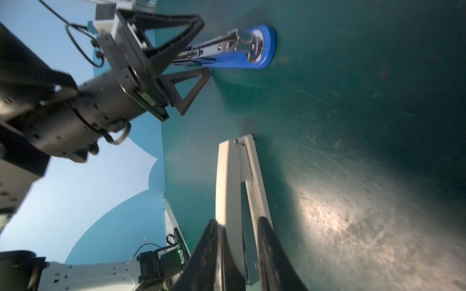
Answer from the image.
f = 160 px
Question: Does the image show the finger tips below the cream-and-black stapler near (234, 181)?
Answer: Yep.

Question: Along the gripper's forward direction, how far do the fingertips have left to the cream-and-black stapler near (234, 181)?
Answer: 7.1cm along the approach axis.

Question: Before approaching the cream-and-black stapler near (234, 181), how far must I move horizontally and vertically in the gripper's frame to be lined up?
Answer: The gripper should go 0.2cm right and 3.1cm down.

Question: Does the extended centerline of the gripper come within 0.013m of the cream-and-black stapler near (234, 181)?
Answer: Nope

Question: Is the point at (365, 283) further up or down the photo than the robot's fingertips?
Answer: In the photo, the point at (365, 283) appears further down.

